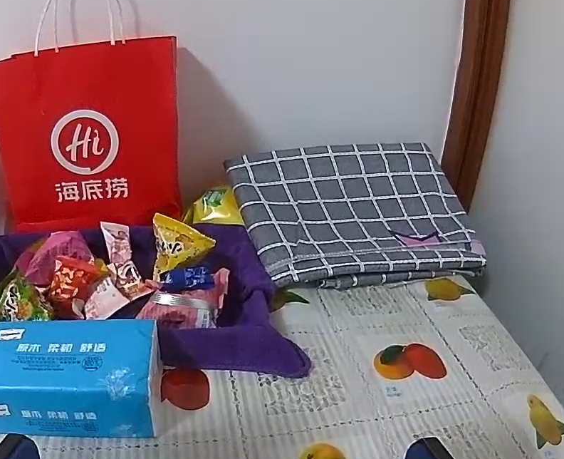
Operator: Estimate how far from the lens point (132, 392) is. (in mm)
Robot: 290 mm
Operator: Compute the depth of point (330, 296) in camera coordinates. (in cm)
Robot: 51.6 cm
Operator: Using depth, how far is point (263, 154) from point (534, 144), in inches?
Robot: 16.4 in
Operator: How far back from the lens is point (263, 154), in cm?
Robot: 64.2 cm
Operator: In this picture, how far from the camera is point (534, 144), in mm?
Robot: 590 mm
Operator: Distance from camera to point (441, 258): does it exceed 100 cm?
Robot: No
